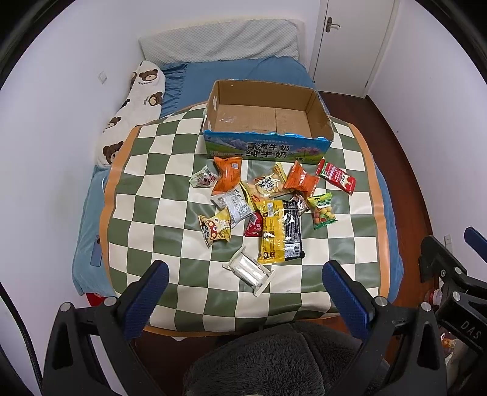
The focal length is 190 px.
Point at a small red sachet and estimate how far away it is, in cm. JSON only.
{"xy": [254, 225], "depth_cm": 39.7}
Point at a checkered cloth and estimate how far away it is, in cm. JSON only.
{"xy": [158, 189], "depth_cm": 41.1}
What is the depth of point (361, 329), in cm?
6.2
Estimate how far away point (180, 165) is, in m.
0.428
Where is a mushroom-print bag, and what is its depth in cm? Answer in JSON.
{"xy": [214, 228], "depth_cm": 38.5}
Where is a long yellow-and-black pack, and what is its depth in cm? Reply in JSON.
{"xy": [280, 231], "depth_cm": 38.6}
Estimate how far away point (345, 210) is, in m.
0.410
